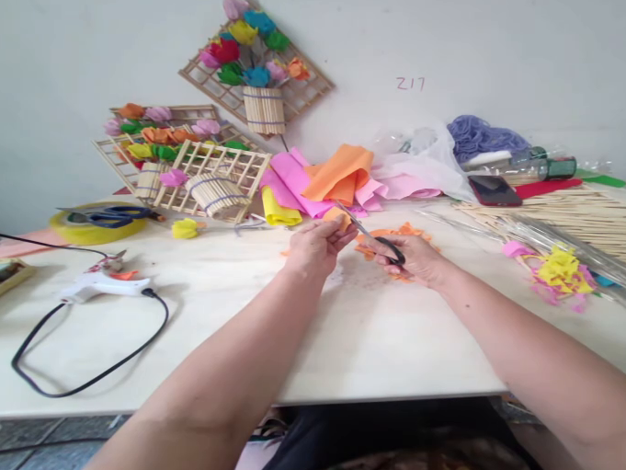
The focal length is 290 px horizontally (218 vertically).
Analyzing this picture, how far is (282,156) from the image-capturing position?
0.70 meters

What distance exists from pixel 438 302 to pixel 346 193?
1.127 ft

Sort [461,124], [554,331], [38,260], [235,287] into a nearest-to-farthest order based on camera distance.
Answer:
[554,331] < [235,287] < [38,260] < [461,124]

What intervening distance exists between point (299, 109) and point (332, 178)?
0.896 feet

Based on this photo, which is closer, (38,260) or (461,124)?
(38,260)

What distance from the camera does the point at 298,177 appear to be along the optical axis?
25.20 inches

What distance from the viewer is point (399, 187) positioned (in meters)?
0.59

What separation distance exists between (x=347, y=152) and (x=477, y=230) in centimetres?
36.0

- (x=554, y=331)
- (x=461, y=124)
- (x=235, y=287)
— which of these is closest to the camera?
(x=554, y=331)

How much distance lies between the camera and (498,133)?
1.985 feet

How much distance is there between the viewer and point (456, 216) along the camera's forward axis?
0.51 meters

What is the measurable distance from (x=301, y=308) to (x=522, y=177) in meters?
0.63

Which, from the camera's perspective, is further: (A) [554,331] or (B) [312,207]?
(B) [312,207]

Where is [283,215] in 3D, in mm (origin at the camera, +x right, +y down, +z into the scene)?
(-47, -46, 536)

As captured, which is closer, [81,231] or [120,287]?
[120,287]

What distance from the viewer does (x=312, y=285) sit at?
331 mm

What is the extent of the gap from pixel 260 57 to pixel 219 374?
0.71 metres

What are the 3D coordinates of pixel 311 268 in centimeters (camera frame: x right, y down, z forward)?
(0.1, 5.3, 34.1)

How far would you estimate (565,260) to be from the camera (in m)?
0.30

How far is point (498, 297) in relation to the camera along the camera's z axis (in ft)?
0.83

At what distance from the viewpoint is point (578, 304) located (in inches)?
11.44

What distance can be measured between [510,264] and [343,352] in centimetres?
28.7

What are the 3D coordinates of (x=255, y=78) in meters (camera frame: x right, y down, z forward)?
(-0.102, -0.399, 0.602)
